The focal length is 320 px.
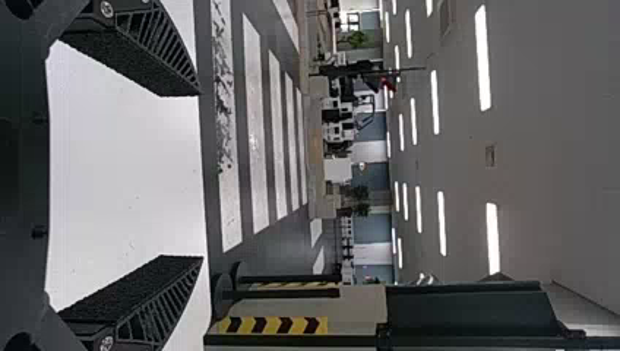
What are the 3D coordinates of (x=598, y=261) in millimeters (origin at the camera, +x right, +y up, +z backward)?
(1973, -605, -2191)

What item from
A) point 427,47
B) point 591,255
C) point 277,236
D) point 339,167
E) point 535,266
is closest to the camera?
point 591,255

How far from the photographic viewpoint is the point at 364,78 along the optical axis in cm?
654.9

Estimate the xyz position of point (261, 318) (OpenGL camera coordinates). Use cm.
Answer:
(-39.3, -104.9, -230.3)

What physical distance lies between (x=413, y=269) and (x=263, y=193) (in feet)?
24.812

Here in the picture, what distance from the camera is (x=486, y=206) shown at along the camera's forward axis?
405.9 centimetres

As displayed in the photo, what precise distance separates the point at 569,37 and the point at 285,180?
3.498m

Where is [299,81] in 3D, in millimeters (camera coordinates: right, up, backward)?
(-315, 1834, -6257)

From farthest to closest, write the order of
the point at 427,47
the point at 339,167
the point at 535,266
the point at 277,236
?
1. the point at 339,167
2. the point at 427,47
3. the point at 277,236
4. the point at 535,266

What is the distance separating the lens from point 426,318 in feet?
4.770

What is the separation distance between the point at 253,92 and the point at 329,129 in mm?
6086

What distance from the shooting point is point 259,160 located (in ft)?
11.397

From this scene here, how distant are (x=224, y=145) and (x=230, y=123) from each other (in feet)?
0.800

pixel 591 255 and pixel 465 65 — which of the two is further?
pixel 465 65

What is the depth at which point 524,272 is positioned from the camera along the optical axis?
125.83 inches

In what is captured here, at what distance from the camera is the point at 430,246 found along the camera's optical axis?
289.67 inches

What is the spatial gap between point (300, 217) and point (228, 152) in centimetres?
323.5

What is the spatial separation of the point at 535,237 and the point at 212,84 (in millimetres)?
3171

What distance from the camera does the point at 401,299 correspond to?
151.2cm

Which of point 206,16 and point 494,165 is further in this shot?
point 494,165

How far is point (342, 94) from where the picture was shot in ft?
32.961

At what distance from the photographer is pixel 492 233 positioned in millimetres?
3905

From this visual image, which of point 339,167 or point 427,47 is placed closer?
point 427,47
